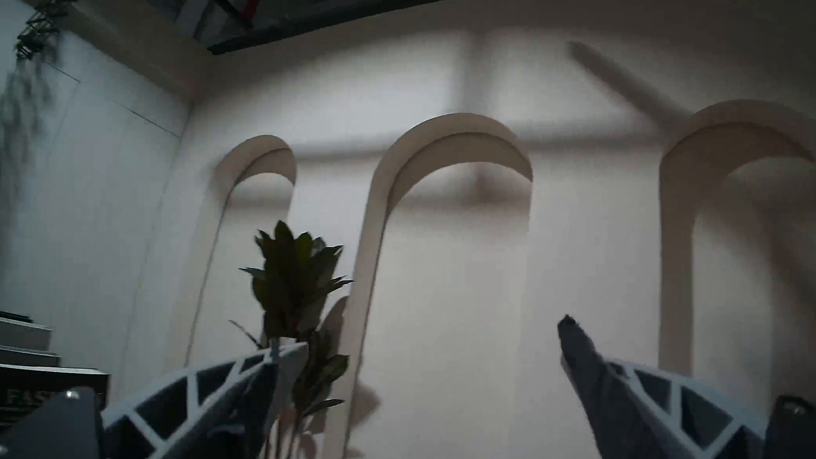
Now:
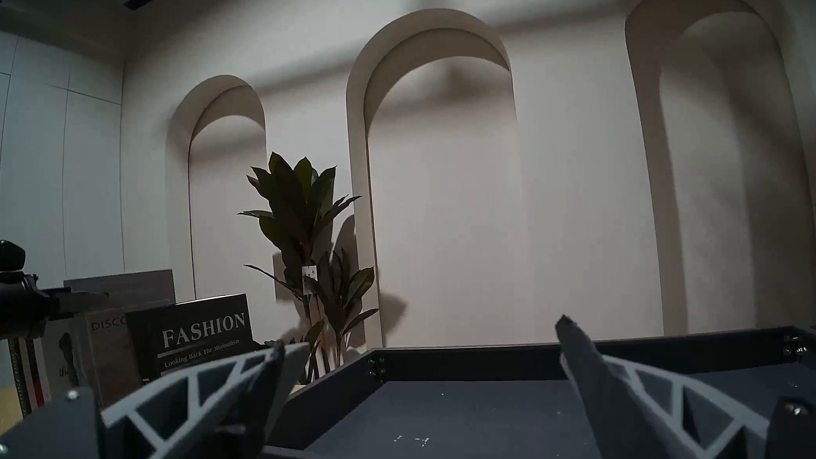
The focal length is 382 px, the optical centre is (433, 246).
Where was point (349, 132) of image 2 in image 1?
[365, 216]
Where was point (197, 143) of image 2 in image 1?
[236, 191]
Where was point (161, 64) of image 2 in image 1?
[224, 112]
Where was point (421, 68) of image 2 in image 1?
[452, 167]
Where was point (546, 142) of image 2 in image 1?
[553, 267]
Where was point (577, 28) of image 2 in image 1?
[609, 155]
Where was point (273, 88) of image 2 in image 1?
[310, 158]
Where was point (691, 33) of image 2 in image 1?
[737, 175]
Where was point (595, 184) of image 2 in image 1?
[598, 325]
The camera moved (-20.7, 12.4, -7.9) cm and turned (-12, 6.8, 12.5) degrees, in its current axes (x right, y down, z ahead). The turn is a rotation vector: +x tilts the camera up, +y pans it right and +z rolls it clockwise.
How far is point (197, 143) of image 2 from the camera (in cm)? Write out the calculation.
In image 1: (236, 191)
Lens distortion: too large to triangulate
Depth by eye ≈ 233.9 cm
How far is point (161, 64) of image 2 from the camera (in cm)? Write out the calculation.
In image 1: (224, 112)
Lens distortion: too large to triangulate
Depth by eye ≈ 218.4 cm
